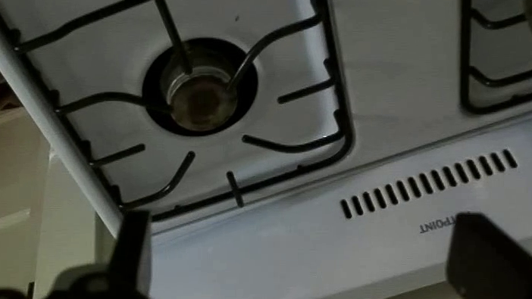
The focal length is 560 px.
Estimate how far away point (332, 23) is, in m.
0.433
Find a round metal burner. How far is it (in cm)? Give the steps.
Location: (210, 105)
Edge pixels: (143, 87), (255, 87)
Span in the image = 255 - 143 = 112 px
Physical span ≈ 9.4 cm
Distance = focal length · physical span / span in the image = 560 · 9.4 / 112 = 47.0 cm
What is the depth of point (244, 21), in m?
0.423
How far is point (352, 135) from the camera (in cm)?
51.0
